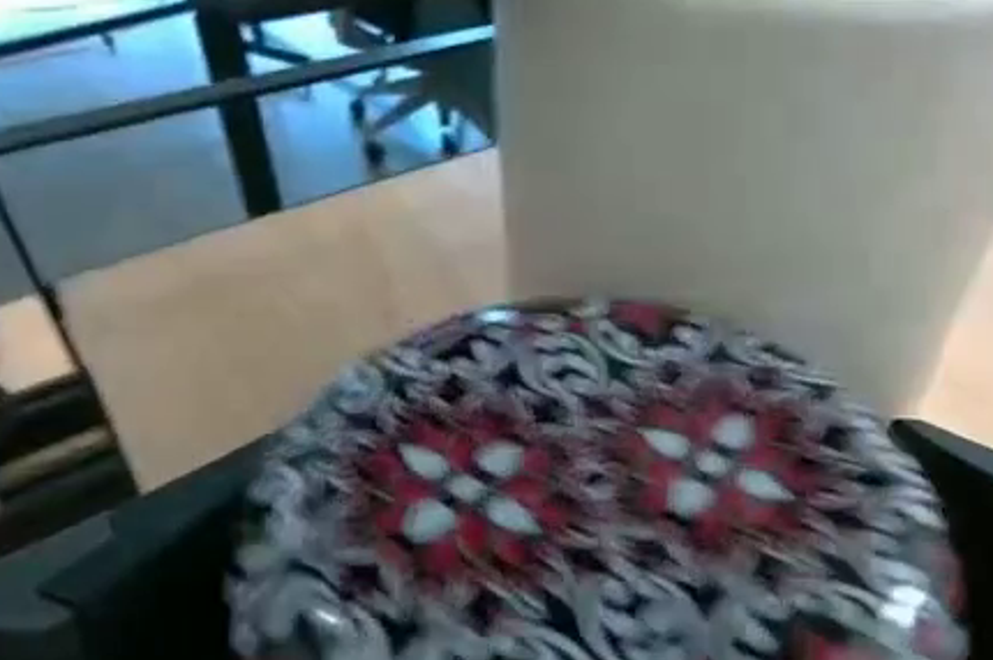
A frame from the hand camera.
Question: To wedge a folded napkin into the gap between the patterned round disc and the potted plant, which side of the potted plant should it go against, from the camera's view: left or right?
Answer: left

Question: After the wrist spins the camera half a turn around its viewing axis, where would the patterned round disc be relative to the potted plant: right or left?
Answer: right

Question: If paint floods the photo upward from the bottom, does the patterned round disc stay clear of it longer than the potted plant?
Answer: no

